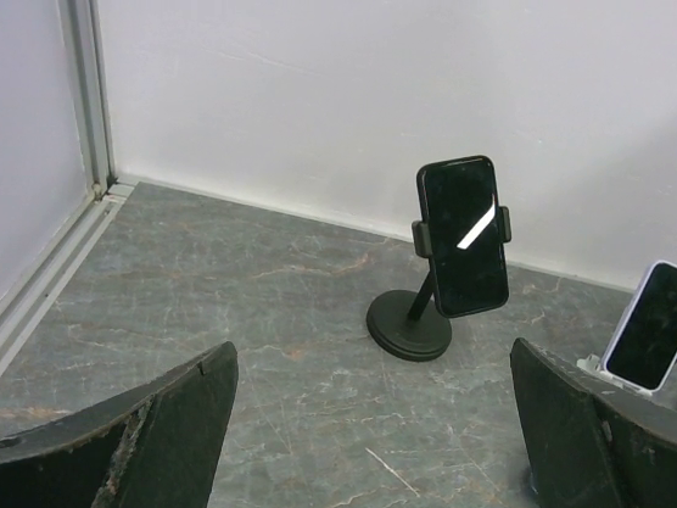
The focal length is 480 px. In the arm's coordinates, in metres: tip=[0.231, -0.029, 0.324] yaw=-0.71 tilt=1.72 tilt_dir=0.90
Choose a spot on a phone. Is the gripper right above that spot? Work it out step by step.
Phone: pixel (458, 189)
Going straight down, the gripper lands: below the image
Offset right in the image ≈ 0.103 m
Offset up in the image ≈ 0.299 m
Image right, in the arm's axes = (cos(yaw), sin(yaw)) = (cos(-0.71), sin(-0.71)) = (0.758, -0.652)
Image up, in the arm's axes = (-sin(yaw), cos(yaw)) = (0.652, 0.758)
Move = offset right × image right + offset up × image up = 0.103 × (0.758, -0.652) + 0.299 × (0.652, 0.758) = (0.273, 0.159) m
Target = tip + move = (0.231, -0.029) + (0.273, 0.159) = (0.504, 0.130) m
Distance to move = √(0.273² + 0.159²) = 0.316 m
Lined up (within 0.02 m)? 0.316 ≥ 0.02, so no
